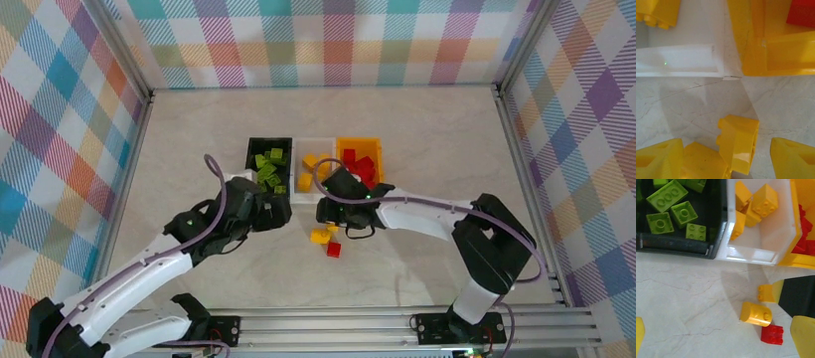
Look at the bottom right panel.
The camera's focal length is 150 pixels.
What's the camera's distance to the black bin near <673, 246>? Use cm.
~20.0 centimeters
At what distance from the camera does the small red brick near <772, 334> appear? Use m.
~0.255 meters
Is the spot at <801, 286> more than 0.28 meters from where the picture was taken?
no
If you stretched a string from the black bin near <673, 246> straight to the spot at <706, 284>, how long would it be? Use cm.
~8.5 centimeters
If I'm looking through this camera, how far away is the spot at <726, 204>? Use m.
~0.199 meters
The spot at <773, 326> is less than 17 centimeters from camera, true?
no
